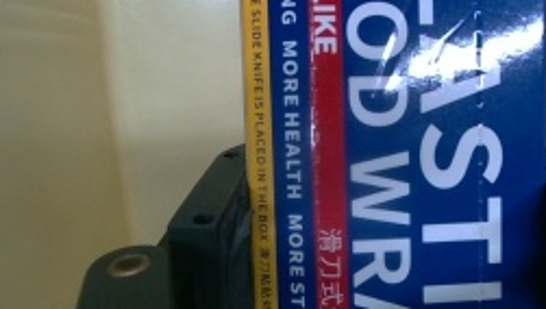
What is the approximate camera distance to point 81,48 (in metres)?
0.22

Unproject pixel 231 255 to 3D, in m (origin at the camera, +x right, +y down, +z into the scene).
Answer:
(-0.006, 0.016, 0.079)

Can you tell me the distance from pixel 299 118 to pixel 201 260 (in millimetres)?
28

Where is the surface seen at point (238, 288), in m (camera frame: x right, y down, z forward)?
(-0.006, 0.022, 0.081)

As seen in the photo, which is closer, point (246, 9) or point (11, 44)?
point (246, 9)

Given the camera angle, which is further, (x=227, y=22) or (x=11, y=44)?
(x=227, y=22)

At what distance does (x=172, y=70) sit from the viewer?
255 mm

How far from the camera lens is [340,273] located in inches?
3.30

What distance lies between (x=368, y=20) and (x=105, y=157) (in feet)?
0.61

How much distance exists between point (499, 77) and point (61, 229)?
163mm

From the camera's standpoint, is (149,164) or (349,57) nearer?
(349,57)

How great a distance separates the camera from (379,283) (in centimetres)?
8.3

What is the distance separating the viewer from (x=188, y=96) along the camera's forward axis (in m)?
0.26

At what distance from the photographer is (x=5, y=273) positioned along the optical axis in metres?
0.15

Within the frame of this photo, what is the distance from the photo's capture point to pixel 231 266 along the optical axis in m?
0.08

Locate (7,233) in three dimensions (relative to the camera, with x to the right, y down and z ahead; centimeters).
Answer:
(-7.7, 2.3, 15.1)

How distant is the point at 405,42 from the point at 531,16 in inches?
0.93

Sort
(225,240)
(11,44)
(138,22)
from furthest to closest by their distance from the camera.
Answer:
(138,22)
(11,44)
(225,240)

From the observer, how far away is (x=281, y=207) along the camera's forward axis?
8.4cm

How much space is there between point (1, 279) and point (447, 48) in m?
0.14

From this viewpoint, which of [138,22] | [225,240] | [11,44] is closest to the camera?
[225,240]

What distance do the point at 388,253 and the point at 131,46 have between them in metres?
0.20

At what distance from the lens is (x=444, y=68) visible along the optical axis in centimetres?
7.9
